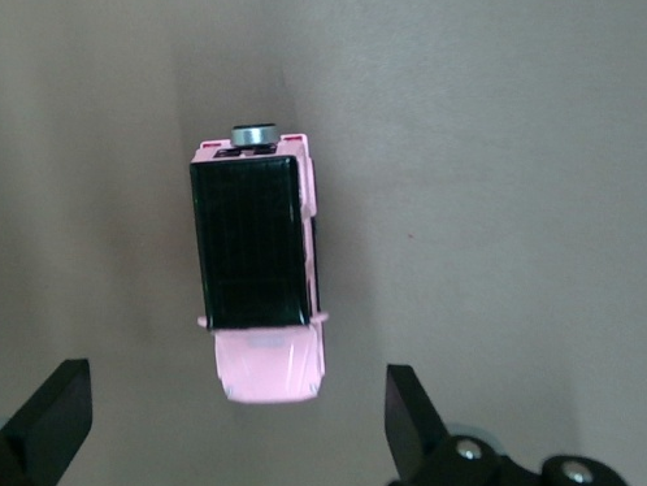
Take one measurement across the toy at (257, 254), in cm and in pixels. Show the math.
True size ≈ 11.4 cm
Endpoints: (248, 126), (269, 402)
Apparent size = √((269 − 248)² + (402 − 126)²) = 277 px
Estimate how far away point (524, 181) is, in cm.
24.1
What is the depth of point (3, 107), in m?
0.250
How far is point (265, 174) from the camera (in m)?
0.181
